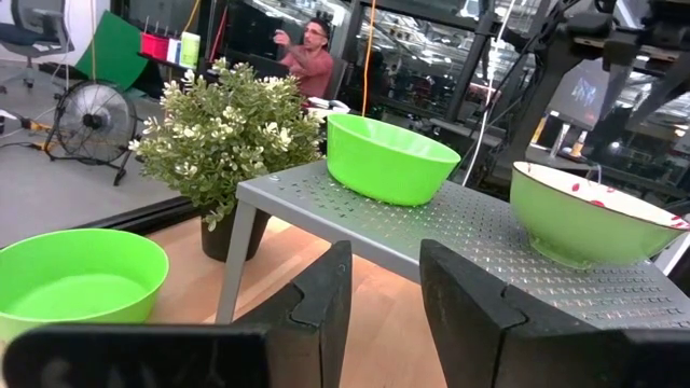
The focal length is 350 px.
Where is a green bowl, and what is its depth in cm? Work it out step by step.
Location: (386, 162)
Edge pixels: (328, 145), (444, 180)
Span in the image = sqrt((444 - 328)^2 + (180 - 145)^2) = 121 px
Actual span ≈ 9.9 cm
Distance = focal length * actual span / span in the image = 350 * 9.9 / 121 = 28.6 cm
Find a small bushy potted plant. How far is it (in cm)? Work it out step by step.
Location: (235, 134)
Edge pixels: (177, 190), (281, 79)
Span in the image = sqrt((281 - 177)^2 + (190 - 79)^2) = 152 px
Actual span ≈ 14.9 cm
Distance = focal length * actual span / span in the image = 350 * 14.9 / 152 = 34.3 cm
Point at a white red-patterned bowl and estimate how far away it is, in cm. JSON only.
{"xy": [595, 226], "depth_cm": 22.3}
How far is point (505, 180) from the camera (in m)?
0.682
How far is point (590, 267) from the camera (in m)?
0.265
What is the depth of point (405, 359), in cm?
34.1
